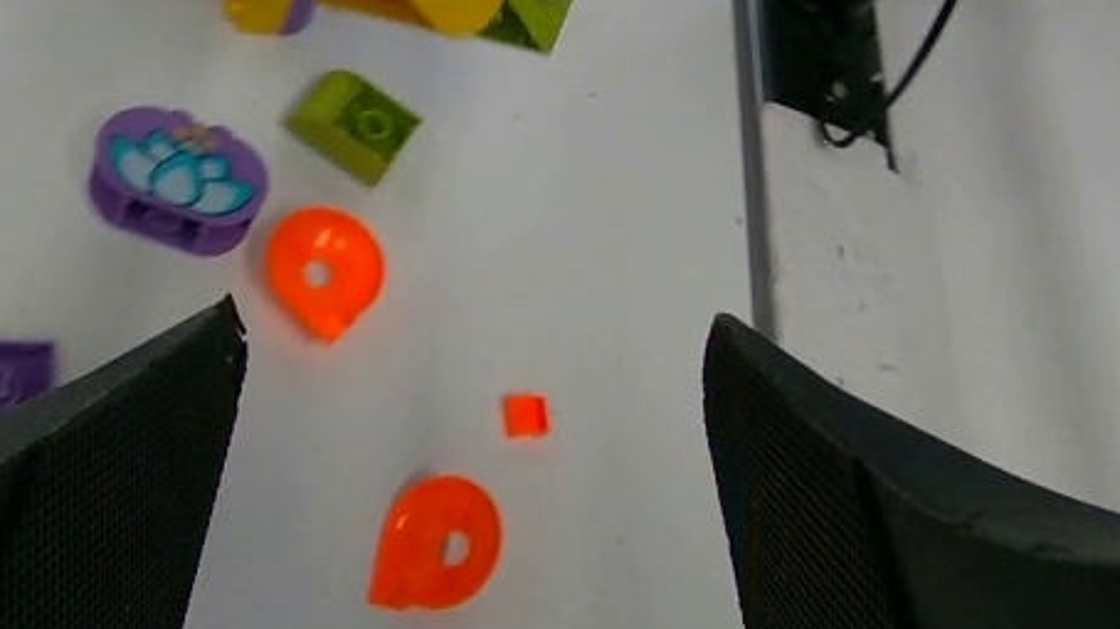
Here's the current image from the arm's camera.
[request] Which direction, right or left, would a robot push the purple lego seen at 176,183 to get it to the small olive brick seen at 356,124?
[reply] Right
[request] Given a maximum jaw aperture of 10 cm, is the purple lego seen at 176,183 narrow enough to be grasped between the jaws?
[reply] Yes
[request] Is the width of the small olive brick seen at 356,124 small enough for fingers that open to 9 cm?
[reply] Yes
